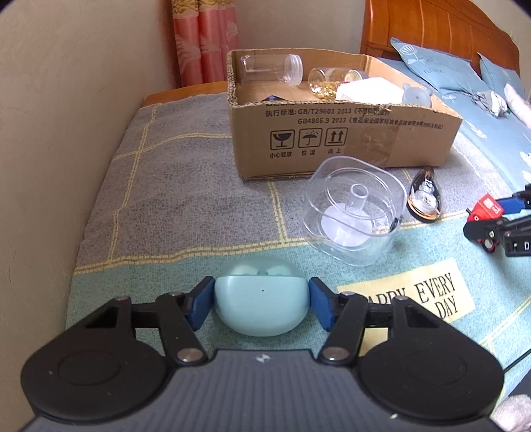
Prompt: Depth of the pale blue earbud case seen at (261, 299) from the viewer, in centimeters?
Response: 13.1 cm.

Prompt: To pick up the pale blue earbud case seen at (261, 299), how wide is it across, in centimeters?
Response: 5.4 cm.

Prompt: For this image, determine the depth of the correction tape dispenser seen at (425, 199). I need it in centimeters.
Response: 20.3 cm.

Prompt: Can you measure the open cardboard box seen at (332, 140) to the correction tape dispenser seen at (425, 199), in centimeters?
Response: 10.9 cm.

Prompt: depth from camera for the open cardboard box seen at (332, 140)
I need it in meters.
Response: 0.204 m.

